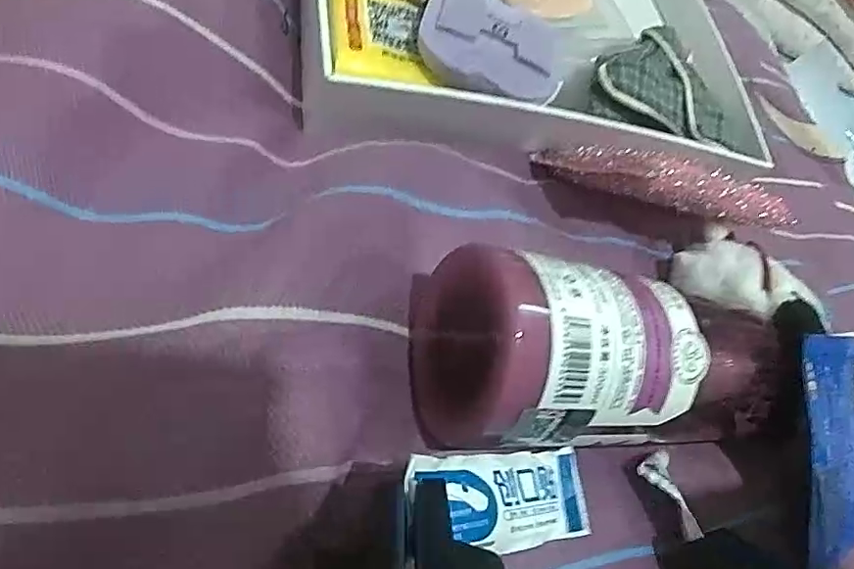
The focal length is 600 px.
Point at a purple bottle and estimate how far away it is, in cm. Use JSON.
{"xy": [525, 349], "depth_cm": 13.9}
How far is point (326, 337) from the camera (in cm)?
15.7
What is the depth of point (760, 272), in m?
0.21
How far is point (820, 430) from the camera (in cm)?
18.1
